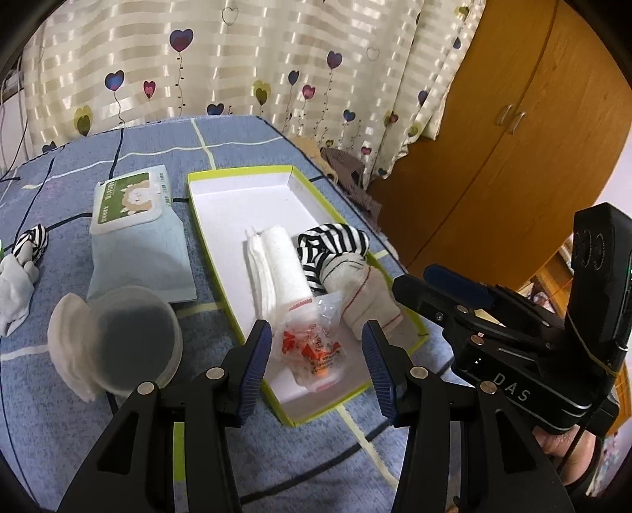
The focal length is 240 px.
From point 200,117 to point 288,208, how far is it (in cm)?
37.7

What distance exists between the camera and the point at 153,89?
1.218 ft

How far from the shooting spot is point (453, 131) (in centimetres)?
70.8

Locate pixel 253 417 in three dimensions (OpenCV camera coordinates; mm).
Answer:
(-44, 112, 150)

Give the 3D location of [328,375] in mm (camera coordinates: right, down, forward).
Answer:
(11, 82, 166)

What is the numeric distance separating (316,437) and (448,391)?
5.08 inches

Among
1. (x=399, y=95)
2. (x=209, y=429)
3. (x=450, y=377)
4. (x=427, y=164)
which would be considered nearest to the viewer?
(x=209, y=429)

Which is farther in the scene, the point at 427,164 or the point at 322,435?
the point at 427,164

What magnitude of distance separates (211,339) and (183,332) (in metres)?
0.03

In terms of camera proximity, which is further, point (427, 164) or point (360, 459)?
point (427, 164)

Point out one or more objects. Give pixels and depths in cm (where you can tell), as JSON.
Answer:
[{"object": "black-and-white striped sock", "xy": [332, 245], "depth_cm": 23.8}, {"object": "rolled white towel", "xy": [284, 268], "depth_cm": 21.1}, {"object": "wooden wardrobe", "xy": [514, 138]}]

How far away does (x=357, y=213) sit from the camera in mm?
340

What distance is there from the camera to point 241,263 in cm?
23.3

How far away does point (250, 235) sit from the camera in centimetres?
26.0

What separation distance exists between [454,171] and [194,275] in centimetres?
92.4

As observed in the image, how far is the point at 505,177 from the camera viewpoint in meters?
0.60

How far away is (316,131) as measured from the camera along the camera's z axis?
0.78 metres

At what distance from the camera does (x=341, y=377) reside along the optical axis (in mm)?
184
